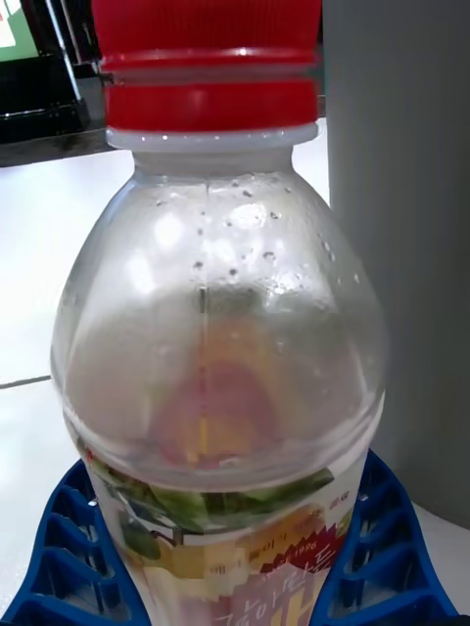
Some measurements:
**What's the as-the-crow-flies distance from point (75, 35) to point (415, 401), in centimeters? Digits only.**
460.5

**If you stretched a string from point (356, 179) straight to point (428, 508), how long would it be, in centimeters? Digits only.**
16.8

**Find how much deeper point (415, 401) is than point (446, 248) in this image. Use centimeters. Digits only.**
4.6

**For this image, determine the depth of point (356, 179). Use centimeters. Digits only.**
12.4

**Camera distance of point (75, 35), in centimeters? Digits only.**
357.5

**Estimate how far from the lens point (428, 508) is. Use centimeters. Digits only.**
19.3

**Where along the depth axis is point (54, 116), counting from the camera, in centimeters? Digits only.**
367.0

